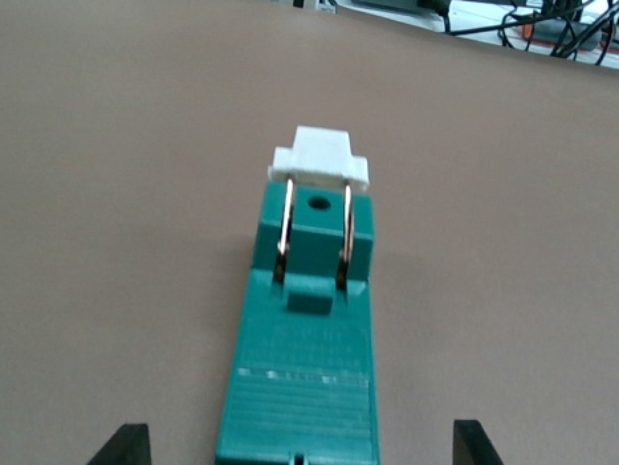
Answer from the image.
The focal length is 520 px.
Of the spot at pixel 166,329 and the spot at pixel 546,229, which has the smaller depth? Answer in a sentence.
The spot at pixel 166,329 and the spot at pixel 546,229 differ in depth, and the closer of them is the spot at pixel 166,329.

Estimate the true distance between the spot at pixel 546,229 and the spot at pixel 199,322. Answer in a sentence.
The Euclidean distance from the spot at pixel 546,229 to the spot at pixel 199,322 measures 19.9 centimetres.

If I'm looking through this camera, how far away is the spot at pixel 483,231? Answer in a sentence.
The distance between the lens and the spot at pixel 483,231 is 27.3 centimetres.

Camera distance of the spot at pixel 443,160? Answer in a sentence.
The spot at pixel 443,160 is at a depth of 32.7 centimetres.

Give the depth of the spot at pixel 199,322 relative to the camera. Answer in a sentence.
Along the camera's viewing axis, the spot at pixel 199,322 is 19.7 centimetres out.

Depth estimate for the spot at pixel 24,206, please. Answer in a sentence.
The spot at pixel 24,206 is at a depth of 23.3 centimetres.

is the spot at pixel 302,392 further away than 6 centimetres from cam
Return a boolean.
True

